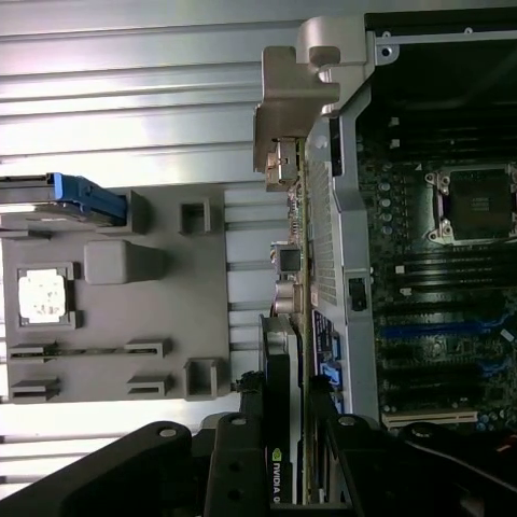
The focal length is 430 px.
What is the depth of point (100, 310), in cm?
41.4
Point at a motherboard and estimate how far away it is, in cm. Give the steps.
Position in the image: (483, 198)
Endpoints: (481, 109), (485, 430)
Apparent size = sqrt((485 - 481)^2 + (430 - 109)^2) = 321 px
Actual size ≈ 30.3 cm
Distance from the camera = focal length * actual size / apparent size = 430 * 30.3 / 321 = 40.6 cm
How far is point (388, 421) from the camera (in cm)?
39.2
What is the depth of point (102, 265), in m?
0.274
